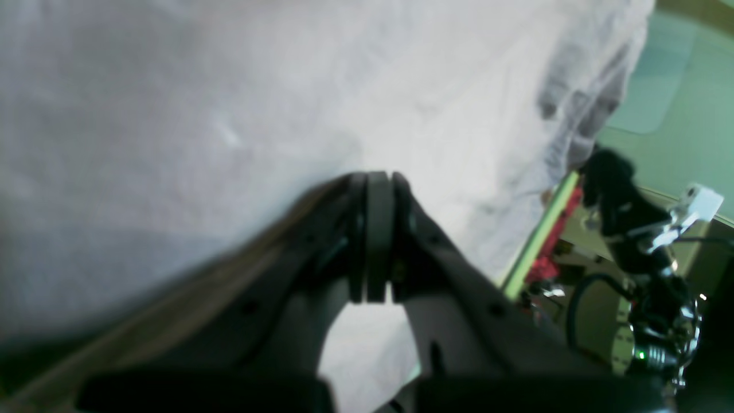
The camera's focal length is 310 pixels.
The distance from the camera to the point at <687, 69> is 0.599 metres.
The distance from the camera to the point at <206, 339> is 0.056 metres.
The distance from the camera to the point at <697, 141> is 0.603 metres.
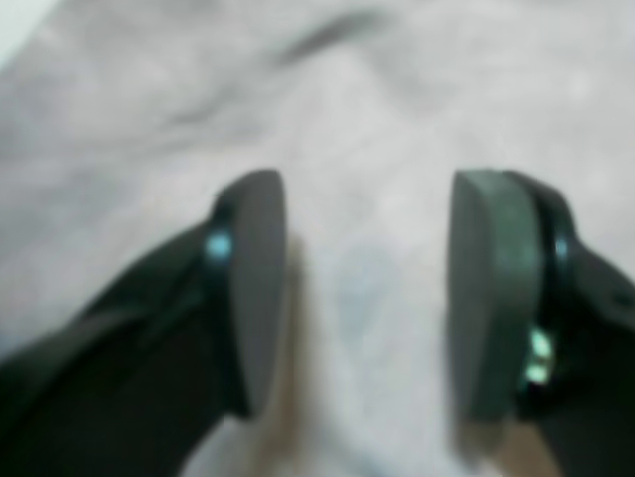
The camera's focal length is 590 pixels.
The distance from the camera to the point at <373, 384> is 0.149 metres.
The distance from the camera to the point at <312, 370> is 0.155 metres.
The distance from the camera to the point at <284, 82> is 0.159 metres.
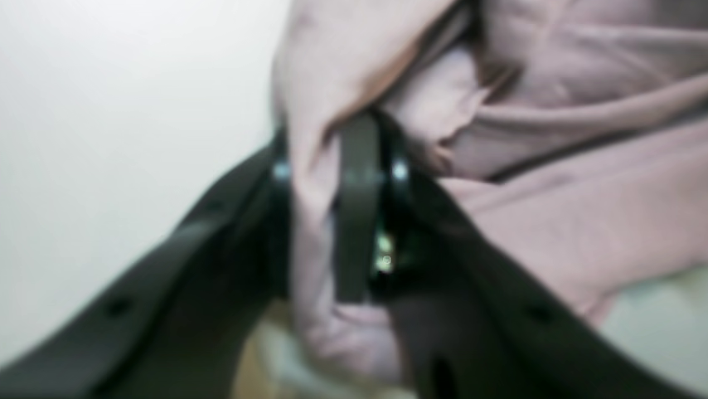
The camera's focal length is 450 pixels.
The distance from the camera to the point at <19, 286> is 0.114 metres.
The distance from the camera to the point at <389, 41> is 0.106 metres.
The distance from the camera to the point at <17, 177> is 0.111 metres.
